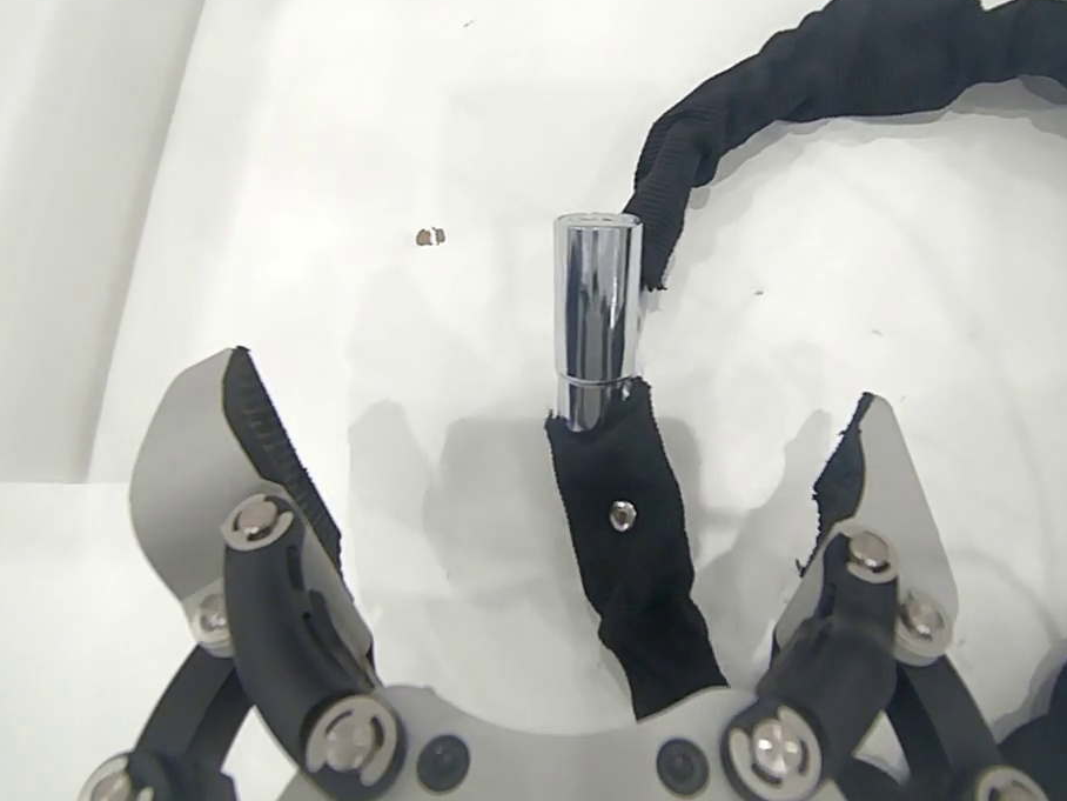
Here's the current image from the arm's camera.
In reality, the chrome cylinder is 18 mm wide.
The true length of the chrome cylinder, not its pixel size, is 45 mm.
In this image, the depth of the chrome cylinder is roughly 116 mm.
